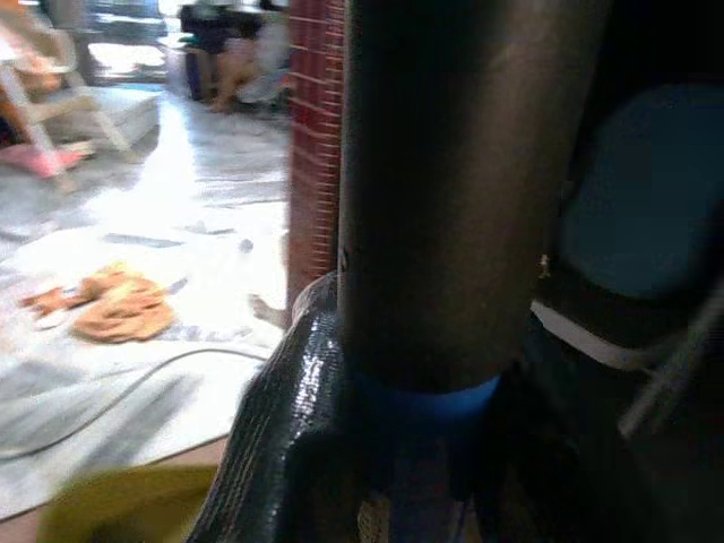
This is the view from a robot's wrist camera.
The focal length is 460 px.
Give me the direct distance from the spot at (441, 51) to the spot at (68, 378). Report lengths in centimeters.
137.5cm
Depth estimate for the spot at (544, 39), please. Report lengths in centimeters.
6.1cm
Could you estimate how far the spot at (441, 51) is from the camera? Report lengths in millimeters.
61mm
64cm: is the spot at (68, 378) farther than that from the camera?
Yes
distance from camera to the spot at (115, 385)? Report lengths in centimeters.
116.1cm
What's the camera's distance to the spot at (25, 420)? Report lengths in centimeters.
105.0cm
